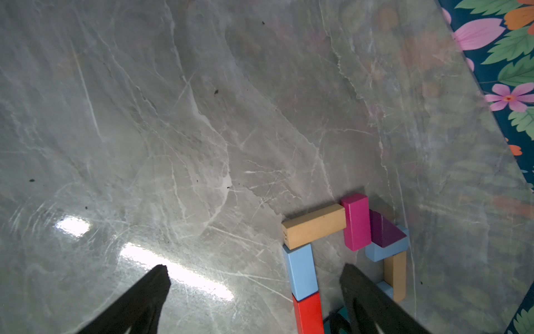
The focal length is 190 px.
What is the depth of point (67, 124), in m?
0.141
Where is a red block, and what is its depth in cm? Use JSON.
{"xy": [308, 314], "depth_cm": 22.5}
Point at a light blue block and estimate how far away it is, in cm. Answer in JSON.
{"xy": [299, 258], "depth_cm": 20.6}
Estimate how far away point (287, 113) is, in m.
0.194
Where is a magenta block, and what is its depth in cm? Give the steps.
Pixel: (356, 232)
Opposite edges: (354, 194), (359, 249)
Apparent span = sqrt((359 - 354)^2 + (249 - 194)^2) = 55 px
True span ≈ 6.4 cm
Distance from the camera = focal length * true span / apparent span = 190 * 6.4 / 55 = 22.1 cm
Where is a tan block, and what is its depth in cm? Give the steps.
Pixel: (323, 221)
Opposite edges: (283, 237), (345, 215)
Apparent span = sqrt((345 - 283)^2 + (237 - 215)^2) = 66 px
True span ≈ 7.7 cm
Distance from the camera = focal length * true span / apparent span = 190 * 7.7 / 66 = 22.2 cm
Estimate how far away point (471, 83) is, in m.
0.275
